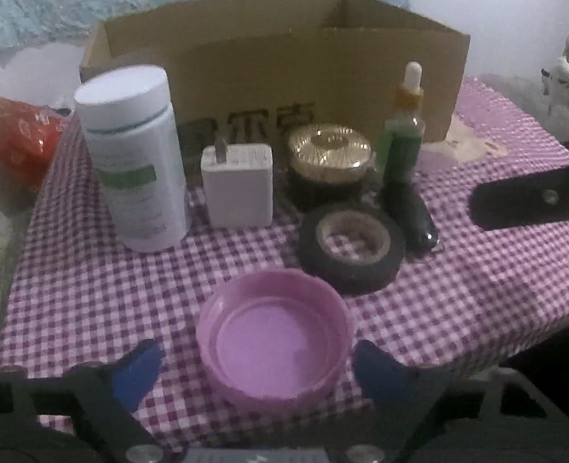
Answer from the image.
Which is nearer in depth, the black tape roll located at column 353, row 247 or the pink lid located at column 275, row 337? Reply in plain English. Of the two, the black tape roll located at column 353, row 247 and the pink lid located at column 275, row 337, the one nearest the camera is the pink lid.
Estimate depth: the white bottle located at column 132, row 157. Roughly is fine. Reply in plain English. From the viewpoint of this photo, the white bottle located at column 132, row 157 is 18 cm away.
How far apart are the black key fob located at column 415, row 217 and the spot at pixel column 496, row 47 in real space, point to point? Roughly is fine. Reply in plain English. distance from the black key fob located at column 415, row 217 to the spot at pixel column 496, row 47 is roughly 225 cm
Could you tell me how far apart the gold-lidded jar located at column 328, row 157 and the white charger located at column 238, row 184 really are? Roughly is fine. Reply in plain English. distance from the gold-lidded jar located at column 328, row 157 to the white charger located at column 238, row 184 is roughly 6 cm
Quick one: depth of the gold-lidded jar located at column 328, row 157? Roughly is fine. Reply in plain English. The camera is separated from the gold-lidded jar located at column 328, row 157 by 24 cm.
